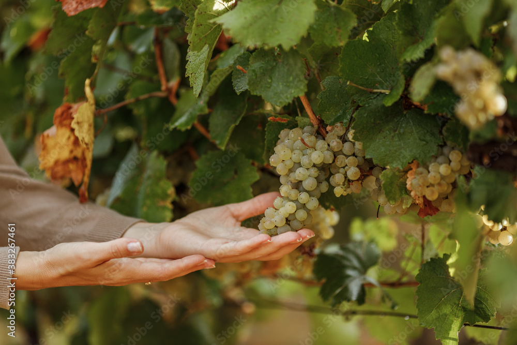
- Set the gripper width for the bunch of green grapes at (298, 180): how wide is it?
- 2 inches
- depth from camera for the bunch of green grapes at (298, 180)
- 20 inches
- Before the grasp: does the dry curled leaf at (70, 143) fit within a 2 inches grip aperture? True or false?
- false
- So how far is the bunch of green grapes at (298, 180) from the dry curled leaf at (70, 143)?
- 12 inches
